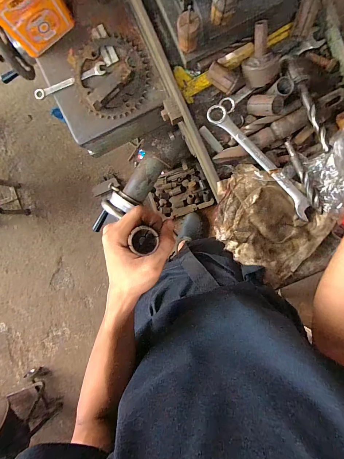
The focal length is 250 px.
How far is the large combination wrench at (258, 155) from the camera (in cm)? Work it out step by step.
Edges: (209, 108), (308, 219)
True span across the line of sight ≈ 25.2 cm
Span in pixels = √((308 - 209)² + (219 - 108)²) = 149 px
Distance from the camera = focal length · true span / span in pixels = 250 · 25.2 / 149 = 42.3 cm
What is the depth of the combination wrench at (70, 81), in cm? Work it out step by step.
Edges: (34, 97), (105, 66)
True span across the line of sight ≈ 16.1 cm
Span in pixels = √((105 - 34)² + (97 - 66)²) = 77 px
Distance from the camera = focal length · true span / span in pixels = 250 · 16.1 / 77 = 52.3 cm
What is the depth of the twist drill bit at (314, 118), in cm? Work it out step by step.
Edges: (300, 84), (328, 151)
True span across the line of sight ≈ 11.7 cm
Span in pixels = √((328 - 300)² + (151 - 84)²) = 73 px
Distance from the camera = focal length · true span / span in pixels = 250 · 11.7 / 73 = 40.1 cm
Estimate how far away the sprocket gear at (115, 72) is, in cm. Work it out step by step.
Edges: (101, 24), (101, 118)
True span across the line of sight ≈ 19.3 cm
Span in pixels = 118 - 24 = 94 px
Distance from the camera = focal length · true span / span in pixels = 250 · 19.3 / 94 = 51.3 cm
